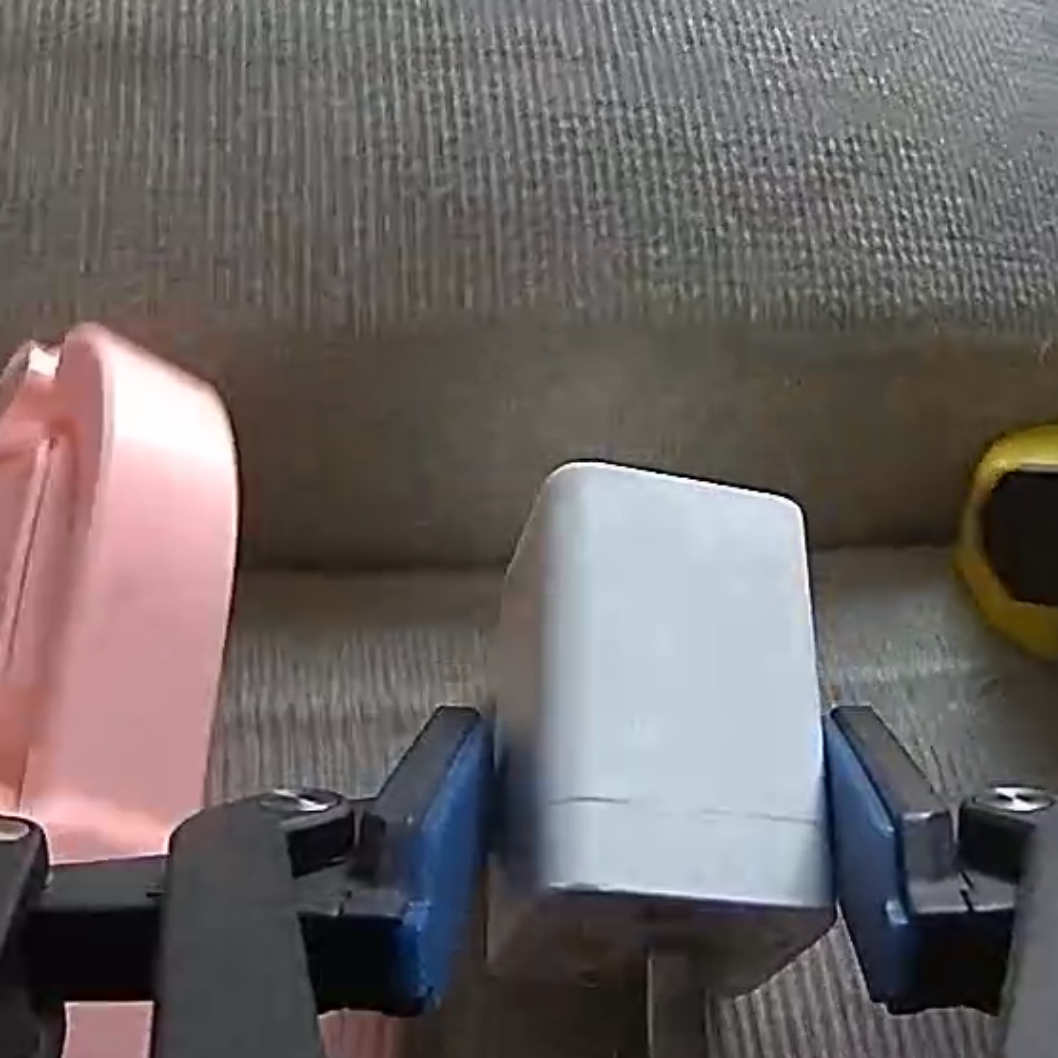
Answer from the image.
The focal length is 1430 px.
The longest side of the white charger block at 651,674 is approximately 49 mm.
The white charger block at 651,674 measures 32 mm across.
